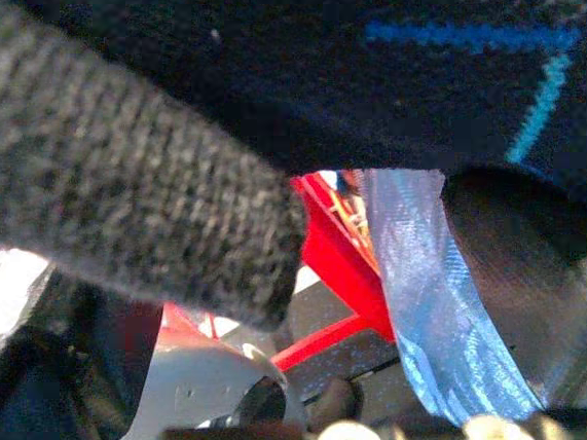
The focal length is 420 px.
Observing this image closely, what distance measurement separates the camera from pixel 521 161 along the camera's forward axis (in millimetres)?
61

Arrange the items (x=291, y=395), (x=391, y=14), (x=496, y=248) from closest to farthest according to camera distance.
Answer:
(x=391, y=14), (x=496, y=248), (x=291, y=395)

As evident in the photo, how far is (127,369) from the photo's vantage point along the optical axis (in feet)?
0.210

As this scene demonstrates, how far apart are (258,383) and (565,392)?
0.297 meters

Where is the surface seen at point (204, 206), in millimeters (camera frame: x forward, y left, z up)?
(53, 11, 2)

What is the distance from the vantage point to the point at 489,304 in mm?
81

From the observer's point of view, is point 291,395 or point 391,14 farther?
point 291,395

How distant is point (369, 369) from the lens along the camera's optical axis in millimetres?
706

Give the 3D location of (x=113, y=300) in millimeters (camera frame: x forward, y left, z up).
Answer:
(61, 26, -12)

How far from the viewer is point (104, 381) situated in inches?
2.38

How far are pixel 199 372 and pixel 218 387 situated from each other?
0.019 metres

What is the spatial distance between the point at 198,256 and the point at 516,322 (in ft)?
0.184

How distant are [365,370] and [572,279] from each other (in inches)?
27.72

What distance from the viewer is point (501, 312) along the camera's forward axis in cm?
7.8

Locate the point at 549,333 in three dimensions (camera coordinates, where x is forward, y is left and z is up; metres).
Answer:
(0.064, -0.040, -0.018)

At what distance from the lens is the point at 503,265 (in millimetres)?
72

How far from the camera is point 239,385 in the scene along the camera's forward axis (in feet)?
1.024

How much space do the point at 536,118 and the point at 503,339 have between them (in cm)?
4.4

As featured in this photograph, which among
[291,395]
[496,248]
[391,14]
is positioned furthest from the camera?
[291,395]

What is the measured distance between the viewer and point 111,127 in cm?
5.0

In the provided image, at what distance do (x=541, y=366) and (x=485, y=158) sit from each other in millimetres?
35

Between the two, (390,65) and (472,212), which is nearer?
(390,65)
